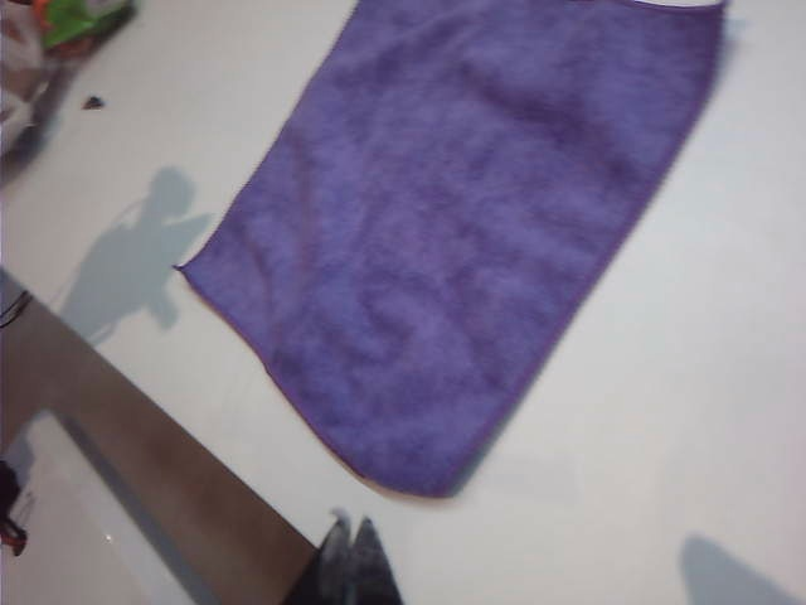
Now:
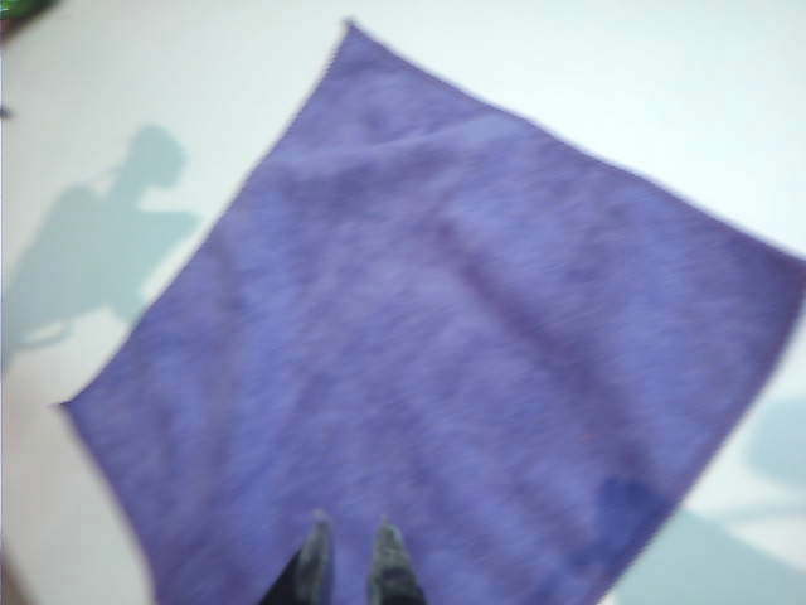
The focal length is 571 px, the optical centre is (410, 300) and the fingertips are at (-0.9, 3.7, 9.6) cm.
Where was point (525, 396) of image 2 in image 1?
[537, 159]
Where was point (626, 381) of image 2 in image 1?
[609, 121]
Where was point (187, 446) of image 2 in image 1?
[281, 269]
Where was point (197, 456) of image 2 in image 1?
[290, 272]
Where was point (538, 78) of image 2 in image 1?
out of view
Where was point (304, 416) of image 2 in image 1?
[371, 224]
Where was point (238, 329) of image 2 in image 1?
[313, 178]
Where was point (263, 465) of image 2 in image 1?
[343, 262]
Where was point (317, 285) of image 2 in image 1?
[372, 139]
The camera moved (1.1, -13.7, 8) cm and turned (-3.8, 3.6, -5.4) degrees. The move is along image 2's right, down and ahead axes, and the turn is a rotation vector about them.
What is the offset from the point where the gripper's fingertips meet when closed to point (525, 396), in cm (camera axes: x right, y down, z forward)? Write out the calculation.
Same point in image 1: (537, 159)
Lens distortion: small
Without the rotation = (537, 159) rotated by (3.8, -3.6, 5.4) degrees = (516, 131)
Shift in y = 131 − 396 = -265 px
Pixels from centre = 131 − 300 = -169 px
Depth = (focal length × move down − pixels from centre × move ahead) ÷ shift = (571 × (-13.7) − (-169) × 8) ÷ (-265) = (-7822.7 − (-1352)) ÷ (-265) = -6470.7 ÷ (-265) = 24.4 cm
Right of the camera = (x − centre x) × depth ÷ focal length = (525 − 410) × 24.4 ÷ 571 = 4.9 cm
Down from the camera = (y − centre y) × depth ÷ focal length = (396 − 300) × 24.4 ÷ 571 = 4.1 cm
From the fingertips = (right, down, depth) − fingertips = (4.9, 4.1, 24.4) − (-0.9, 3.7, 9.6) = (5.8, 0.4, 14.8) cm
Between the fingers? no
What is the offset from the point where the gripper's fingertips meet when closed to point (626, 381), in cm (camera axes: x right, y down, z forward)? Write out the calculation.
Same point in image 1: (609, 121)
Lens distortion: small
Without the rotation = (609, 121) rotated by (3.8, -3.6, 5.4) degrees = (591, 101)
Shift in y = 101 − 381 = -280 px
Pixels from centre = 101 − 300 = -199 px
Depth = (focal length × move down − pixels from centre × move ahead) ÷ shift = (571 × (-13.7) − (-199) × 8) ÷ (-280) = (-7822.7 − (-1592)) ÷ (-280) = -6230.7 ÷ (-280) = 22.3 cm
Right of the camera = (x − centre x) × depth ÷ focal length = (626 − 410) × 22.3 ÷ 571 = 8.4 cm
Down from the camera = (y − centre y) × depth ÷ focal length = (381 − 300) × 22.3 ÷ 571 = 3.2 cm
From the fingertips = (right, down, depth) − fingertips = (8.4, 3.2, 22.3) − (-0.9, 3.7, 9.6) = (9.3, -0.5, 12.7) cm
Between the fingers? no
